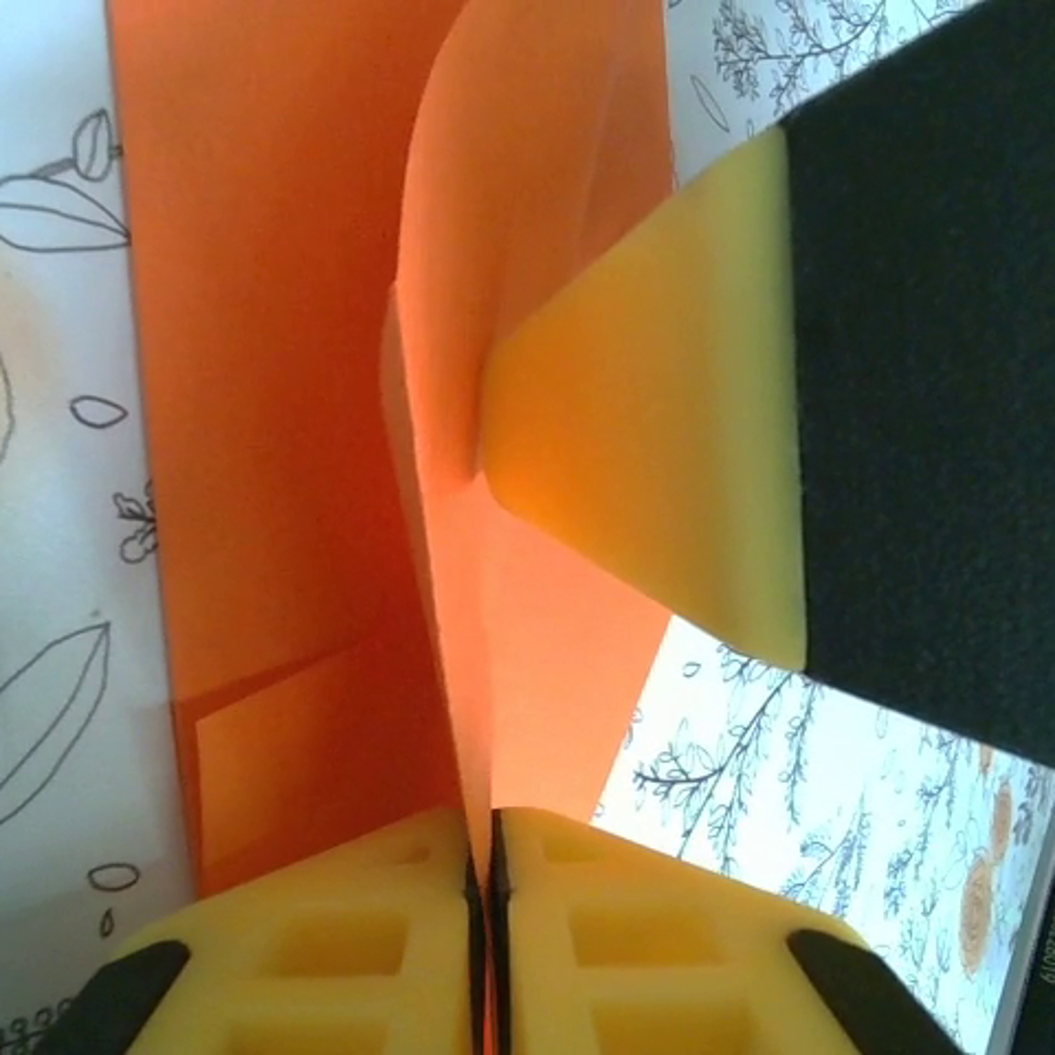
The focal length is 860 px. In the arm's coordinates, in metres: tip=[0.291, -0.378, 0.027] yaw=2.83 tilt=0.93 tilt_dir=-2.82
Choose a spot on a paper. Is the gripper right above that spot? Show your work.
Paper: at (291, 330)
Going straight down, the gripper lands at: (423, 823)
Gap right in the image ≈ -0.021 m
Gap up in the image ≈ 0.054 m
Image right, in the arm's axes = (cos(yaw), sin(yaw)) = (cos(2.83), sin(2.83)) = (-0.952, 0.307)
Image up, in the arm's axes = (-sin(yaw), cos(yaw)) = (-0.307, -0.952)
Move = gap right × image right + gap up × image up = -0.021 × (-0.952, 0.307) + 0.054 × (-0.307, -0.952) = (0.003, -0.058) m
Goal = tip + move = (0.291, -0.378) + (0.003, -0.058) = (0.294, -0.436) m
Distance to move = √(0.003² + (-0.058)²) = 0.058 m
Lined up (within 0.02 m)? 0.058 ≥ 0.02, so no
